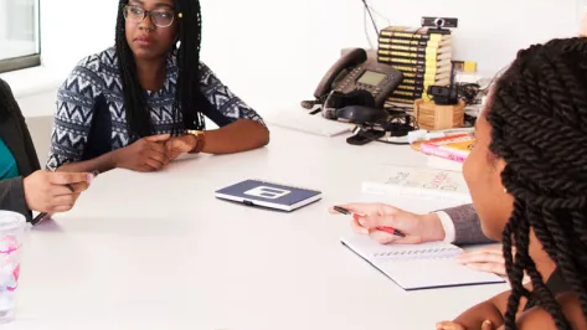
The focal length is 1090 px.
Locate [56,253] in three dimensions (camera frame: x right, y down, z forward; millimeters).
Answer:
(-414, 156, 1875)

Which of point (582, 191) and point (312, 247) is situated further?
point (312, 247)

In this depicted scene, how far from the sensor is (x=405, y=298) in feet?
5.75

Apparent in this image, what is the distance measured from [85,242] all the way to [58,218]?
0.18 m

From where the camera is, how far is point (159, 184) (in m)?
2.44

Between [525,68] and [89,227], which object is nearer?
[525,68]

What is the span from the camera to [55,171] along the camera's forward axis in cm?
206

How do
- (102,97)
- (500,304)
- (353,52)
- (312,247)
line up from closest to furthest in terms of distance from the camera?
1. (500,304)
2. (312,247)
3. (102,97)
4. (353,52)

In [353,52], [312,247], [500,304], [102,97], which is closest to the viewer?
[500,304]

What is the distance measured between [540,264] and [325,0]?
9.16 ft

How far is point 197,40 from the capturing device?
305 centimetres

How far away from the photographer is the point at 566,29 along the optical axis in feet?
12.1

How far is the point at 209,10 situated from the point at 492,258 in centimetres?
252

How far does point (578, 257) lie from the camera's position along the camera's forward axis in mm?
1116

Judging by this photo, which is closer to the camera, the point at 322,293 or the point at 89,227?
the point at 322,293

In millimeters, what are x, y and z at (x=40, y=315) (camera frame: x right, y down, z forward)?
(-369, 221, 1560)

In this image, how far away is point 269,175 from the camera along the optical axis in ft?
8.41

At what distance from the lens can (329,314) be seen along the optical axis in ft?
5.42

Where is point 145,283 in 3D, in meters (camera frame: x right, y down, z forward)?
(-0.24, 0.19, 1.74)

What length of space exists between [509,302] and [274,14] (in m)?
3.08

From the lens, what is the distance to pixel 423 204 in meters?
2.36

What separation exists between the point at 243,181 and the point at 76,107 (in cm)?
67

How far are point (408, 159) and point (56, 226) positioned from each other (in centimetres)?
107
